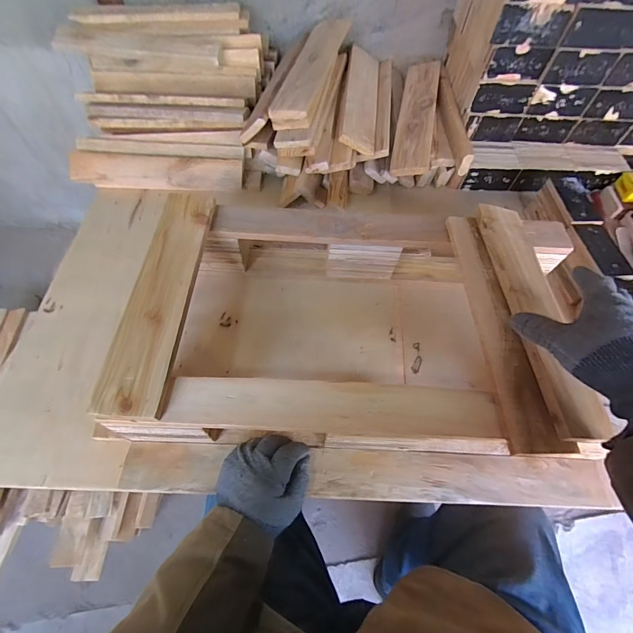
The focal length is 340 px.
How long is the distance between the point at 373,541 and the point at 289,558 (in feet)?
1.881

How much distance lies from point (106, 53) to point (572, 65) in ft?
3.159

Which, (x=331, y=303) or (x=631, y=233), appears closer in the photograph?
(x=331, y=303)

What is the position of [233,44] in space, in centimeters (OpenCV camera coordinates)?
(-18.6, -61.0, 77.2)

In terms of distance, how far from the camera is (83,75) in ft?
3.304

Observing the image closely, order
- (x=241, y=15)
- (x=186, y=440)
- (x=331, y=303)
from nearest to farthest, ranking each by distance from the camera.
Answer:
(x=186, y=440) → (x=331, y=303) → (x=241, y=15)

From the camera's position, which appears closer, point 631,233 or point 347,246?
point 347,246

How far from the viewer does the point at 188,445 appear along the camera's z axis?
18.61 inches

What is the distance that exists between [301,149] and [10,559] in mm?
1242

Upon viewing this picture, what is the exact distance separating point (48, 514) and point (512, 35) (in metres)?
1.400

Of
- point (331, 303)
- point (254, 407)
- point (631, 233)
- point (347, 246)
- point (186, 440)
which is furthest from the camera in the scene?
point (631, 233)

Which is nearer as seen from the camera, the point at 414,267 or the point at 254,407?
the point at 254,407

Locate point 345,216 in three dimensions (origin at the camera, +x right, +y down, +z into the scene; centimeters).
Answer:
(4.7, -16.2, 55.9)

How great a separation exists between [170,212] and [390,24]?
0.729m

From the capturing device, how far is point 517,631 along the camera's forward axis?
42.6cm

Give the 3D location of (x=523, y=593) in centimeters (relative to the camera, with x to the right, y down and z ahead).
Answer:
(27.9, 37.5, 46.4)

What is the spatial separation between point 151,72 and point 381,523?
1268 mm

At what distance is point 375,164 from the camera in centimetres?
72.6

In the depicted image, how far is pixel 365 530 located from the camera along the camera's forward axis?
3.131 feet

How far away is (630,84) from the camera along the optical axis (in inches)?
25.88

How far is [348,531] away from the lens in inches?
37.56

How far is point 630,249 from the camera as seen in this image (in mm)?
692

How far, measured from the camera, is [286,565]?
0.474m
